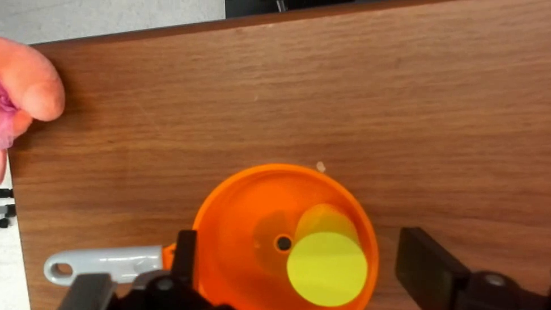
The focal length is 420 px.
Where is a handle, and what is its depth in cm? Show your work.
Location: (118, 264)
Opposite edges: (43, 270), (163, 263)
Size in the image = √((163 − 43)² + (270 − 263)²) = 120 px
Actual size ≈ 6.8 cm
Depth = focal length × actual size ÷ size in the image = 420 × 6.8 ÷ 120 = 23.8 cm
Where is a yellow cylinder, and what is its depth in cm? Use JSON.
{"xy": [327, 269], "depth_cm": 16.1}
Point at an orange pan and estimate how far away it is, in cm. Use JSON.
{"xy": [238, 243], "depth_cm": 22.6}
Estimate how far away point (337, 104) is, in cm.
21.4
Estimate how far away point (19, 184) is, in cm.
27.0
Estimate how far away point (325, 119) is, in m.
0.22
